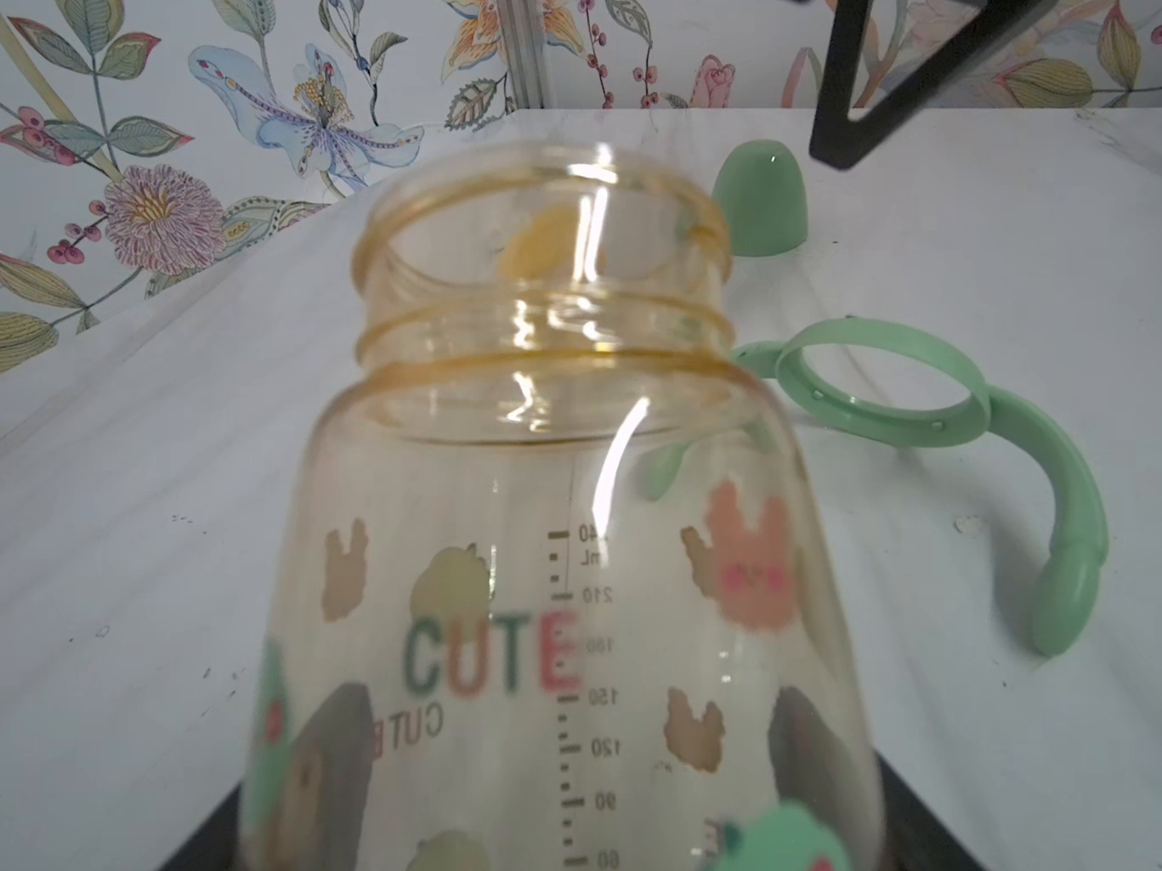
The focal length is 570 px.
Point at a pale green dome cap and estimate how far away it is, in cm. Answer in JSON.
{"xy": [759, 202], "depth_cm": 32.5}
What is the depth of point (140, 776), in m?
0.161
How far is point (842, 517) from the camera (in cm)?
19.1
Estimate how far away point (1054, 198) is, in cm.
33.9
